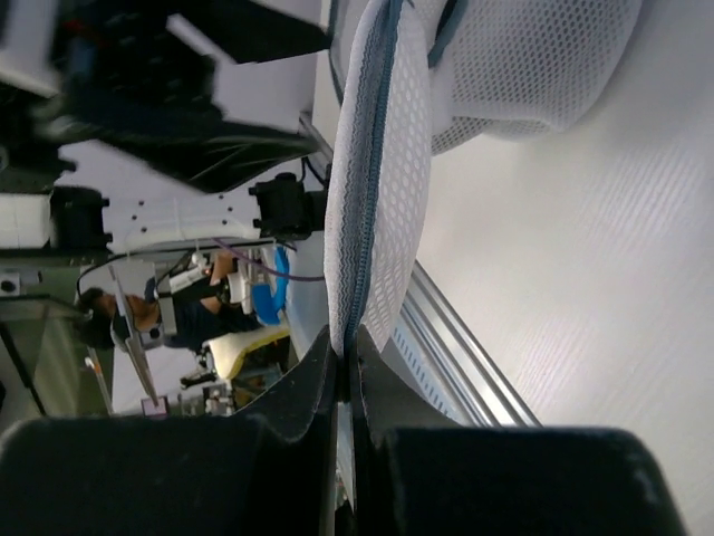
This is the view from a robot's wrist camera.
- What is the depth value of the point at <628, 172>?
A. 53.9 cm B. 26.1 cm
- B. 26.1 cm
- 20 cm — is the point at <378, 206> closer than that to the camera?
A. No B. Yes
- B. Yes
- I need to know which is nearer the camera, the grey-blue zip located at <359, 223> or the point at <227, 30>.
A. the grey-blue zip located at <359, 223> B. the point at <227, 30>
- A. the grey-blue zip located at <359, 223>
